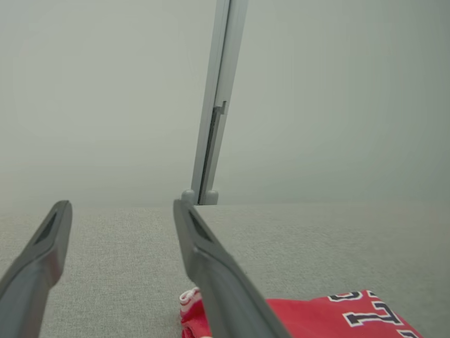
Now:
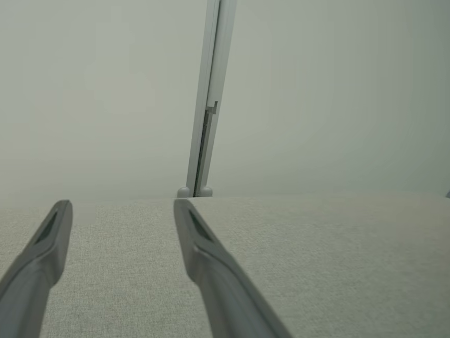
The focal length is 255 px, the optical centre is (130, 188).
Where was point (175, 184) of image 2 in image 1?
[180, 186]
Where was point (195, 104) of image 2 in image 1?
[202, 104]
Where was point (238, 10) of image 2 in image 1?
[250, 4]
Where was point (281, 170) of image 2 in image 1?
[291, 173]
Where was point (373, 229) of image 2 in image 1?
[389, 249]
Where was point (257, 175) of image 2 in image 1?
[266, 179]
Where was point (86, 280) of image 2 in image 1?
[77, 305]
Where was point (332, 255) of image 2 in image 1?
[345, 280]
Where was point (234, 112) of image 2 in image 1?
[243, 113]
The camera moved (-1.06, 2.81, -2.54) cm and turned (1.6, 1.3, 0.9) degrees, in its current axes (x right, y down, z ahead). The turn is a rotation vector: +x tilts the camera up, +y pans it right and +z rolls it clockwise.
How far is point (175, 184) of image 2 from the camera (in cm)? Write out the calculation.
In image 1: (180, 186)
Lens distortion: small
Corrected for the turn = (180, 186) rotated by (-1.6, -1.3, -0.9) degrees = (174, 192)
Shift in y = 192 − 184 = 8 px, too small to triangulate
Depth by eye ≈ 82.8 cm
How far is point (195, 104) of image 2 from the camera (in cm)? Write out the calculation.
In image 1: (202, 104)
Lens distortion: small
Corrected for the turn = (202, 104) rotated by (-1.6, -1.3, -0.9) degrees = (194, 111)
Shift in y = 111 − 104 = 7 px, too small to triangulate
Depth by eye ≈ 72.8 cm
